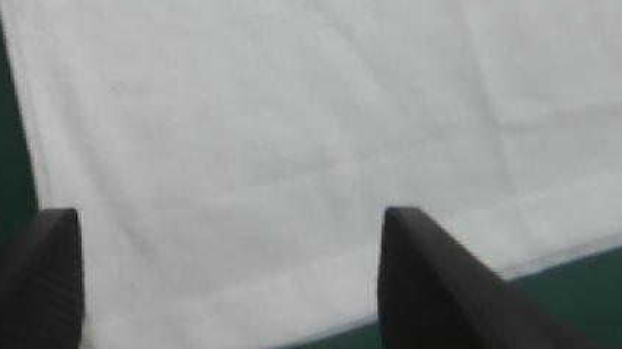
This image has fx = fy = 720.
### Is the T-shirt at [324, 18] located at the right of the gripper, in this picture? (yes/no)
Yes.

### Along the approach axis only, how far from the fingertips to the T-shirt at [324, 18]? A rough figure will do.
Approx. 14 cm.

